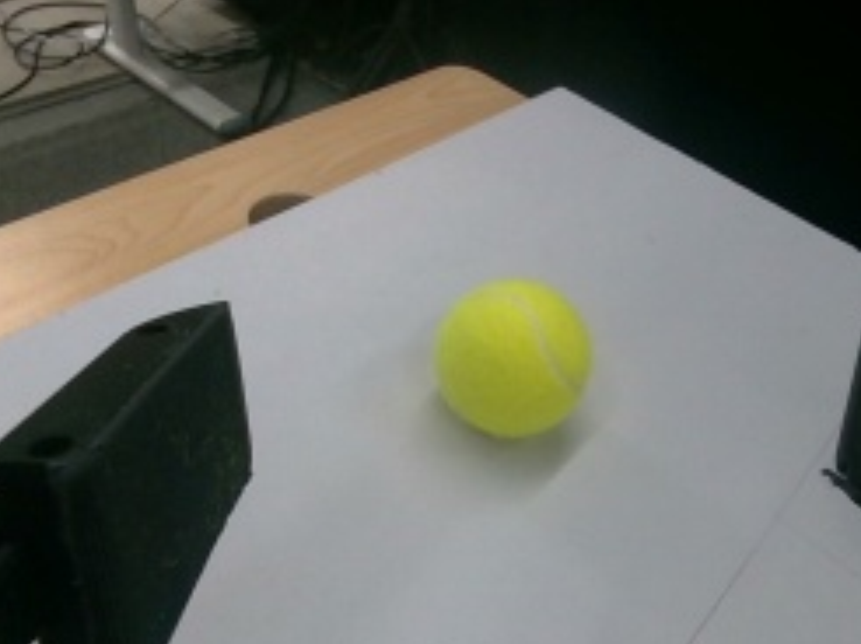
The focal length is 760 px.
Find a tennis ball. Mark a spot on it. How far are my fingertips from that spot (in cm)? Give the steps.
Where the fingertips would meet: at (529, 380), depth: about 10.8 cm
Tennis ball: at (509, 337), depth: about 29.8 cm
Ahead = object depth - fingertip depth = 29.8 - 10.8 = 19.0 cm
Right of the fingertips: about 0.0 cm
Down from the fingertips: about -2.5 cm
Distance = sqrt(ahead^2 + right^2 + down^2) = sqrt(19.0^2 + 0.0^2 + (-2.5)^2) = 19.2 cm
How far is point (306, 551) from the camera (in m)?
0.28
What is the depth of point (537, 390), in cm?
30.1
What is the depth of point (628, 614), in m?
0.29
